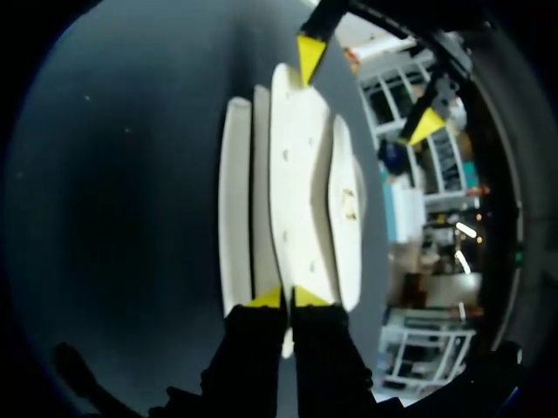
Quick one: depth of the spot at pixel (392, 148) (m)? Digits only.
2.48
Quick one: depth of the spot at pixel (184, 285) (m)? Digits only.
0.11
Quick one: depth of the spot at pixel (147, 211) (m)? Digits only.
0.10
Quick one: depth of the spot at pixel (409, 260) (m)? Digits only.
3.49
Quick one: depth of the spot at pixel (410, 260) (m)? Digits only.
3.47
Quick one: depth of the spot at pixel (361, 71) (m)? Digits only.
2.42
